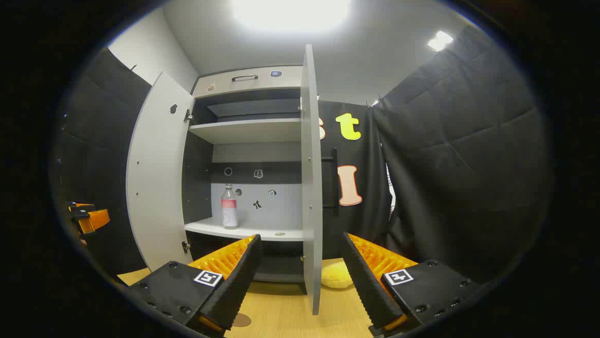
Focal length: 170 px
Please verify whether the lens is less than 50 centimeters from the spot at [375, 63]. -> no
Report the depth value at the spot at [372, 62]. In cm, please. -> 119.9 centimeters
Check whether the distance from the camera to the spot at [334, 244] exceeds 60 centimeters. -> yes
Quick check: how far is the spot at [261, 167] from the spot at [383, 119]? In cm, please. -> 95.5 centimeters
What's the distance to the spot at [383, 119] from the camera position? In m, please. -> 1.057 meters
